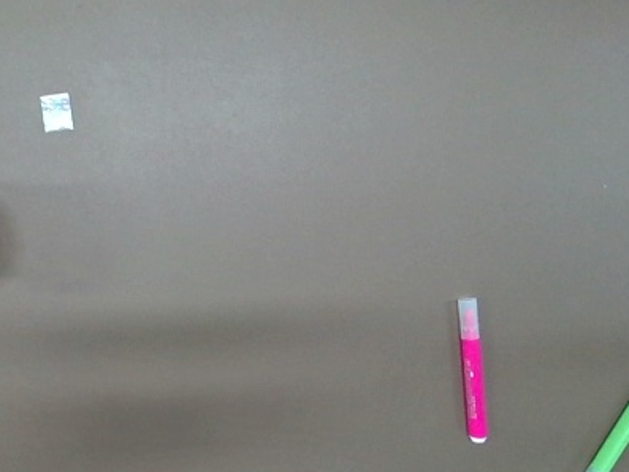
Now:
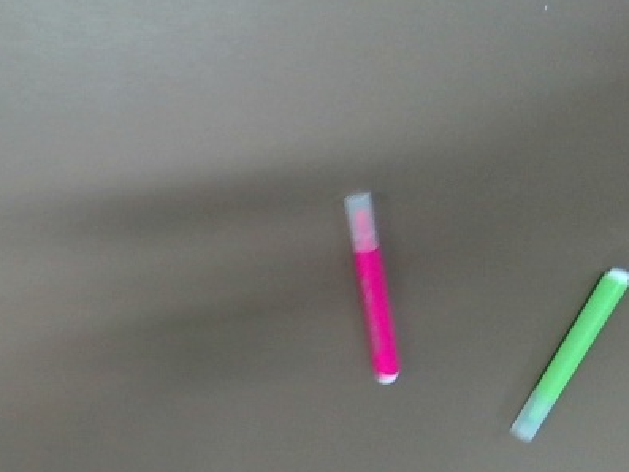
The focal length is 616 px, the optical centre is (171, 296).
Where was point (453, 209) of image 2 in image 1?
[535, 317]
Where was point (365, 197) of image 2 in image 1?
[472, 300]
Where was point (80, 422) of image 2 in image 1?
[238, 448]
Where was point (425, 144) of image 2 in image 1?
[517, 268]
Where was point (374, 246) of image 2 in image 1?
[476, 336]
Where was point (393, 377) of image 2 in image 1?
[482, 440]
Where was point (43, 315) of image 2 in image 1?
[227, 361]
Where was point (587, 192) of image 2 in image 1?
out of view
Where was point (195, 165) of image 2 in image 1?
[355, 264]
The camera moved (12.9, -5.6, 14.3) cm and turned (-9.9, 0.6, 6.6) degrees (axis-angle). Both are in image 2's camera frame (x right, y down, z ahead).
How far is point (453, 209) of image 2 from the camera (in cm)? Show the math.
Same point in image 1: (535, 317)
Lens distortion: small
With the camera's turn undone = (535, 317) rotated by (9.9, -0.6, -6.6) degrees = (526, 168)
Disparity in x = 526 - 453 = 73 px
Pixels from centre = 526 - 171 = 355 px
Depth = (focal length · move right - pixels from centre · move ahead) / disparity = (616 · 12.9 - 355 · 14.3) / 73 = (7946.4 - 5076.5) / 73 = 2869.9 / 73 = 39.3 cm
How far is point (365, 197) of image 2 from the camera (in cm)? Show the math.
Same point in image 1: (472, 300)
Lens distortion: small
With the camera's turn undone = (472, 300) rotated by (9.9, -0.6, -6.6) degrees = (462, 158)
Disparity in x = 462 - 365 = 97 px
Pixels from centre = 462 - 171 = 291 px
Depth = (focal length · move right - pixels from centre · move ahead) / disparity = (616 · 12.9 - 291 · 14.3) / 97 = (7946.4 - 4161.3) / 97 = 3785.1 / 97 = 39.0 cm
